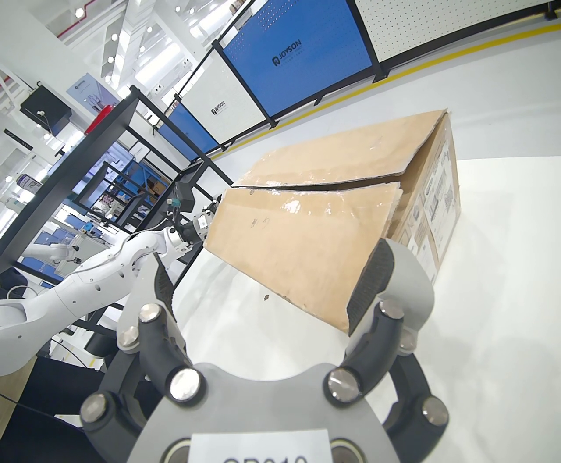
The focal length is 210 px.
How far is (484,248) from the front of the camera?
10.08 inches

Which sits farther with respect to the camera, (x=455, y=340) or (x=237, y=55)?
(x=237, y=55)

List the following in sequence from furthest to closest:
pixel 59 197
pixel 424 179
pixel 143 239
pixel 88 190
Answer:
pixel 88 190, pixel 59 197, pixel 143 239, pixel 424 179

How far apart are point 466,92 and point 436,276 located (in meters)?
1.63

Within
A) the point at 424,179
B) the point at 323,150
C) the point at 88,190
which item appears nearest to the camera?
the point at 424,179

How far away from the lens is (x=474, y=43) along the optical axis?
4.306 feet

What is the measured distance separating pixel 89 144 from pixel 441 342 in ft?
3.24

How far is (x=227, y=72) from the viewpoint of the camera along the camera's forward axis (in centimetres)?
249.4

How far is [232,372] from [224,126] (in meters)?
3.59

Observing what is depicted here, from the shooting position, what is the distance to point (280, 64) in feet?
7.14

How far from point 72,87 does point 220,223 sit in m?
4.08

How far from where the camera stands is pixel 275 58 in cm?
213.8

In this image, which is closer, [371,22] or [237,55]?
[371,22]

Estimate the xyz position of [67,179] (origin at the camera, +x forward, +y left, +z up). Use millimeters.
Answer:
(676, 663, 193)

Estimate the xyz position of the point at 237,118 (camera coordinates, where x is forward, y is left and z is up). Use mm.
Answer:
(3062, 476, 1741)

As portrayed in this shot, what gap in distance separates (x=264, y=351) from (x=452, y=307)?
29.5cm

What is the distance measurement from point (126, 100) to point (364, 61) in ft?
6.90

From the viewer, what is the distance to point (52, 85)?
255.4cm

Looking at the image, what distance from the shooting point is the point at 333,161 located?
0.25m

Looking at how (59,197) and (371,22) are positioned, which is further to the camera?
(371,22)

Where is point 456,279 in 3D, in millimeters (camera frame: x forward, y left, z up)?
(260, -240, -54)

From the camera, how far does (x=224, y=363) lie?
1.389 feet

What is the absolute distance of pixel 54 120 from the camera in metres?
2.70
